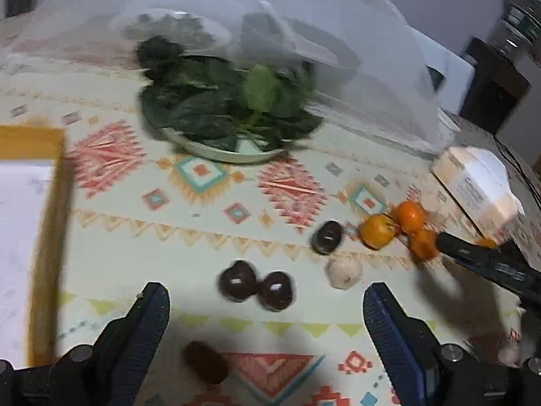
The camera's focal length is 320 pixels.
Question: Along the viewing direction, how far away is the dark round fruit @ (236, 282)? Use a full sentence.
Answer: Measured from the camera, the dark round fruit @ (236, 282) is 0.211 metres away.

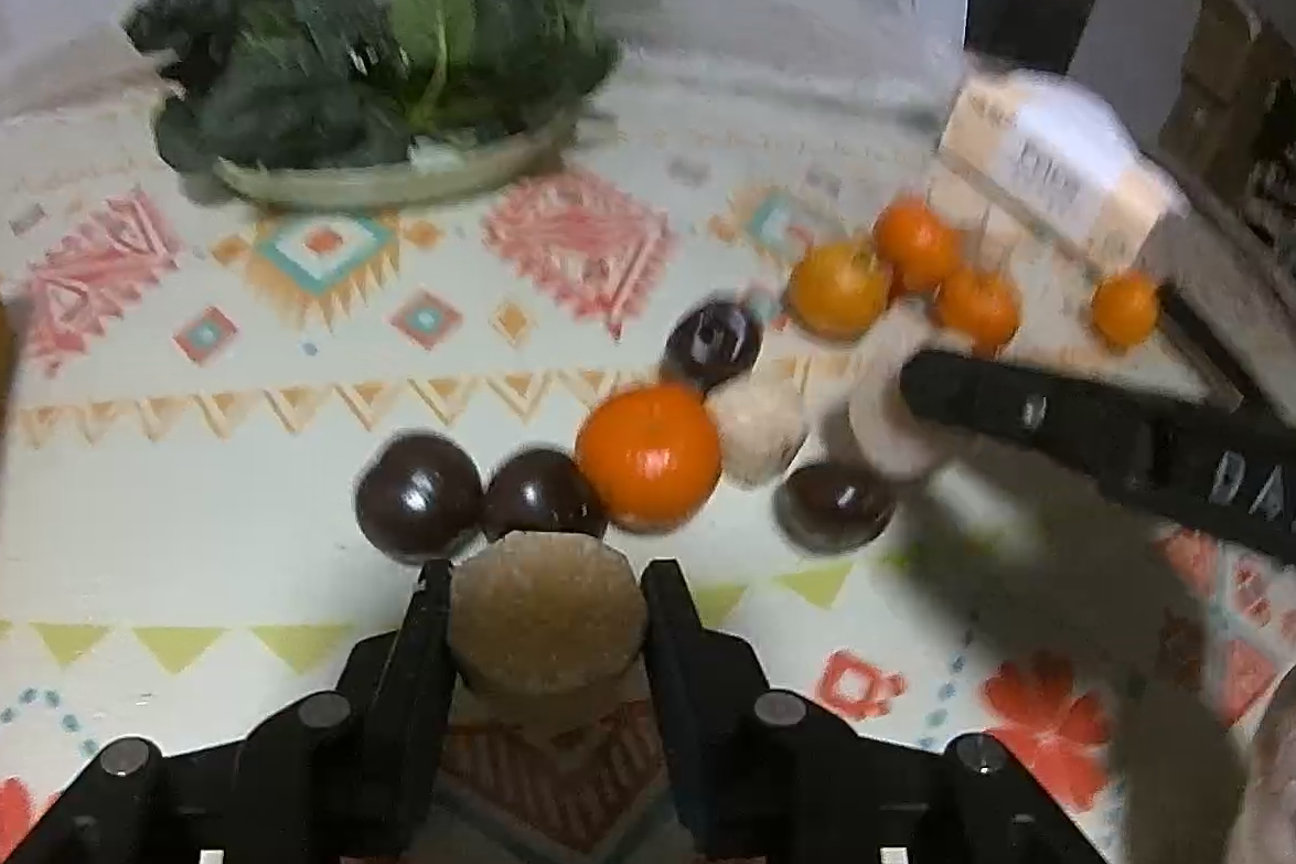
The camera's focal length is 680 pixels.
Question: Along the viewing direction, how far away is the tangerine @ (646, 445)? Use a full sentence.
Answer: Measured from the camera, the tangerine @ (646, 445) is 0.147 metres away.

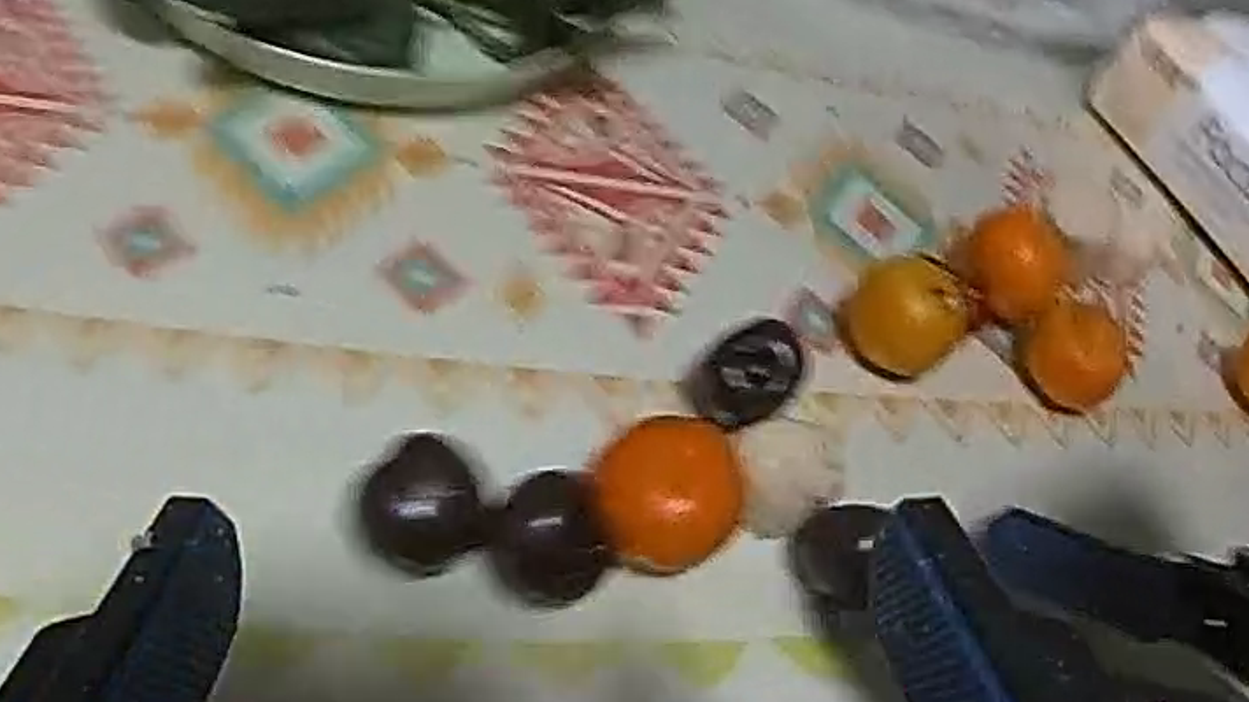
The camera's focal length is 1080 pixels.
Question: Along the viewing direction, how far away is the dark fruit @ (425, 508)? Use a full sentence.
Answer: Measured from the camera, the dark fruit @ (425, 508) is 0.207 metres away.

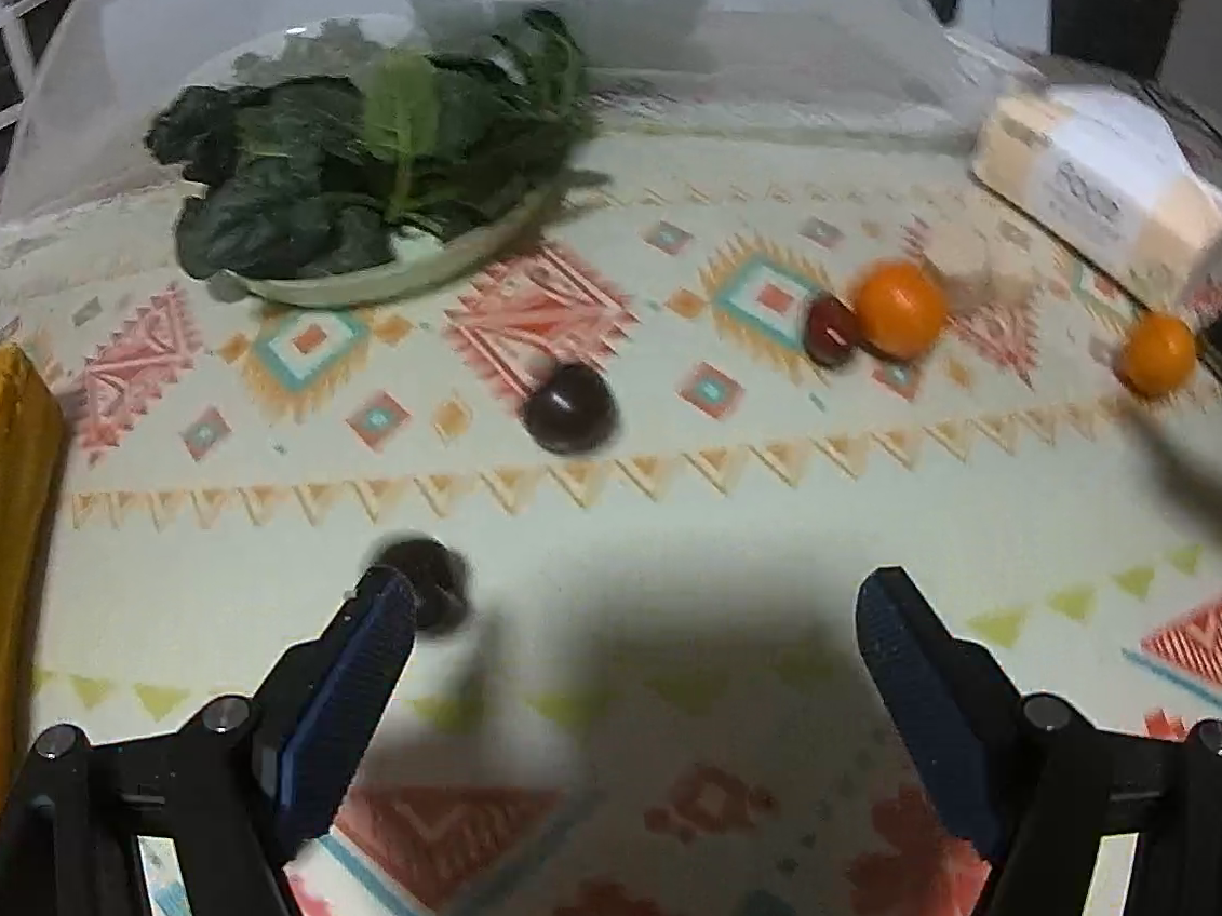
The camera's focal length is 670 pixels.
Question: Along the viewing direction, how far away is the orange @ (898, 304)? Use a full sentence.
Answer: Measured from the camera, the orange @ (898, 304) is 0.217 metres away.

